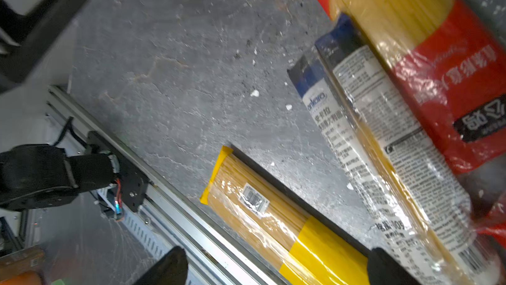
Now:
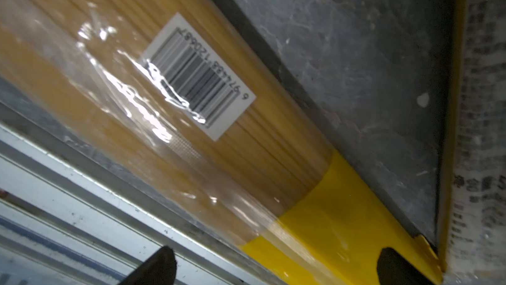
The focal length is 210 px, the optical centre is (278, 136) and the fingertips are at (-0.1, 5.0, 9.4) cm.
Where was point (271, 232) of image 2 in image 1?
[287, 260]
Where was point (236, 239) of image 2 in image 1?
[277, 267]
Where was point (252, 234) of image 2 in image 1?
[281, 262]
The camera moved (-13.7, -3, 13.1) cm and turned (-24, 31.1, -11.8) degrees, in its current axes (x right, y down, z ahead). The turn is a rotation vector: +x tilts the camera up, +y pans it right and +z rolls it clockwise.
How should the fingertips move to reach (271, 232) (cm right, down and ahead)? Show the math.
In image 1: (287, 260)
Lens distortion: small
Without the rotation = (287, 260) rotated by (24, -31.1, 11.8) degrees = (152, 156)
Disparity in x = 152 - 271 = -119 px
Pixels from centre = 152 - 278 = -126 px
Depth = (focal length * move right - pixels from centre * move ahead) / disparity = (210 * (-13.7) - (-126) * 13.1) / (-119) = (-2877 - (-1650.6)) / (-119) = -1226.4 / (-119) = 10.3 cm
Right of the camera ≈ -0.3 cm
Down from the camera ≈ 4.4 cm
Offset = (right, down, depth) - fingertips = (-0.3, 4.4, 10.3) - (-0.1, 5.0, 9.4) = (-0.2, -0.6, 0.9) cm
Would the fingertips close on that exact spot? maybe
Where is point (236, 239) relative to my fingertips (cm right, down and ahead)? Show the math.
In image 1: (277, 267)
Lens distortion: small
Without the rotation = (277, 267) rotated by (24, -31.1, 11.8) degrees = (139, 162)
Disparity in x = 139 - 236 = -97 px
Pixels from centre = 139 - 278 = -139 px
Depth = (focal length * move right - pixels from centre * move ahead) / disparity = (210 * (-13.7) - (-139) * 13.1) / (-97) = (-2877 - (-1820.9)) / (-97) = -1056.1 / (-97) = 10.9 cm
Right of the camera ≈ -2.1 cm
Down from the camera ≈ 5.0 cm
Offset = (right, down, depth) - fingertips = (-2.1, 5.0, 10.9) - (-0.1, 5.0, 9.4) = (-2.0, 0.0, 1.5) cm
Would the fingertips close on that exact spot? maybe
